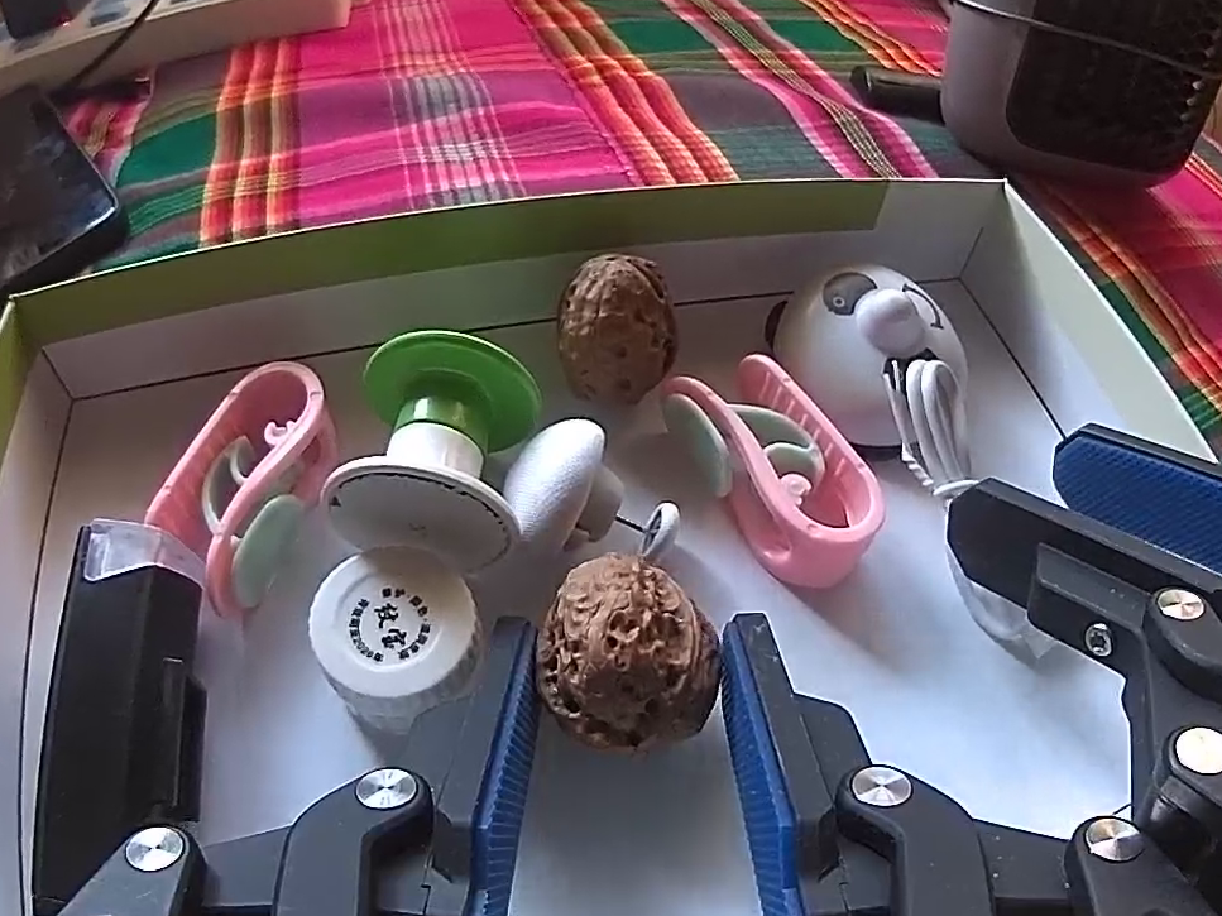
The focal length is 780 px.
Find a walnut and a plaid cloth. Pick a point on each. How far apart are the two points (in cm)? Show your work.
Walnut: pixel (626, 651), depth ≈ 10.3 cm
Plaid cloth: pixel (506, 63), depth ≈ 26.4 cm
Offset in the image plane ≈ 17.5 cm
Depth offset = 26.4 − 10.3 = 16.1 cm
Straight-line distance = √(offset in the image plane² + depth offset²) = √(17.5² + 16.1²) = 23.8 cm
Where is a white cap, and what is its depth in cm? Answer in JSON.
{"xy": [393, 628], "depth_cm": 11.2}
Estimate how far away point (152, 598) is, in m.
0.104
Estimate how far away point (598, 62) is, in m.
0.267
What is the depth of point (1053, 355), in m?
0.171
